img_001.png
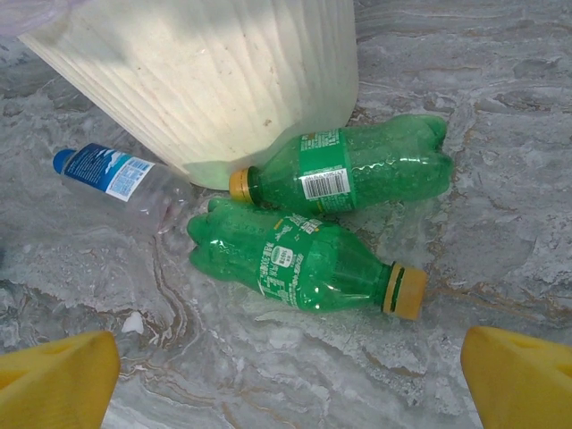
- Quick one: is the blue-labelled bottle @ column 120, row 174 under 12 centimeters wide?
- yep
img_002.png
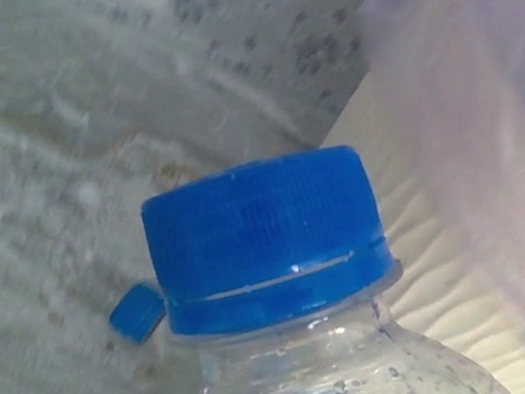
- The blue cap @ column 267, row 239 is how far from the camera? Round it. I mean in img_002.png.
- roughly 7 centimeters
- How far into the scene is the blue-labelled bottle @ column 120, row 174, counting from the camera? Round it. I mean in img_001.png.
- roughly 30 centimeters
